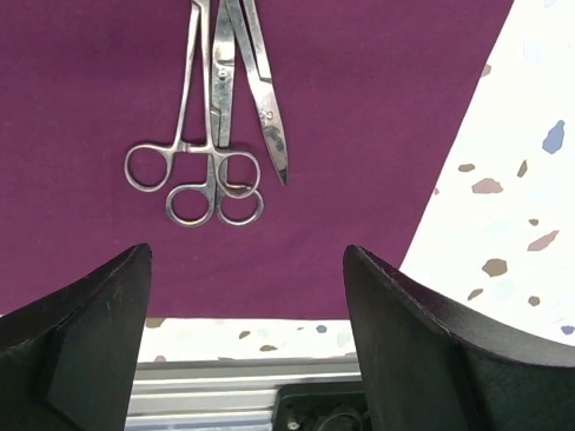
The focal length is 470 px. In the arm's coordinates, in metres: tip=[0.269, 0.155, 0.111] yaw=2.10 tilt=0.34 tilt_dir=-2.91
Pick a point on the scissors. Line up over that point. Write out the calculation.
Scissors: at (253, 51)
Spot straight below the gripper: (228, 132)
Error right in the picture ≈ 0.012 m
Error up in the picture ≈ 0.040 m
Picture right, in the arm's axes = (cos(yaw), sin(yaw)) = (cos(2.10), sin(2.10)) = (-0.505, 0.863)
Picture up, in the arm's axes = (-sin(yaw), cos(yaw)) = (-0.863, -0.505)
Move = error right · picture right + error up · picture up = 0.012 · (-0.505, 0.863) + 0.040 · (-0.863, -0.505) = (-0.041, -0.010) m
Goal = tip + move = (0.269, 0.155) + (-0.041, -0.010) = (0.228, 0.145) m
Distance to move = √((-0.041)² + (-0.010)²) = 0.042 m
Lined up to begin with (within 0.02 m)? 0.042 ≥ 0.02, so no
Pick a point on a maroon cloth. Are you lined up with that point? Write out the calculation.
Maroon cloth: at (25, 31)
Spot straight below the gripper: (228, 132)
Error right in the picture ≈ -0.087 m
Error up in the picture ≈ 0.052 m
Picture right, in the arm's axes = (cos(yaw), sin(yaw)) = (cos(2.10), sin(2.10)) = (-0.505, 0.863)
Picture up, in the arm's axes = (-sin(yaw), cos(yaw)) = (-0.863, -0.505)
Move = error right · picture right + error up · picture up = -0.087 · (-0.505, 0.863) + 0.052 · (-0.863, -0.505) = (-0.001, -0.101) m
Goal = tip + move = (0.269, 0.155) + (-0.001, -0.101) = (0.268, 0.054) m
Distance to move = √((-0.001)² + (-0.101)²) = 0.101 m
Lined up (within 0.02 m)? 0.101 ≥ 0.02, so no
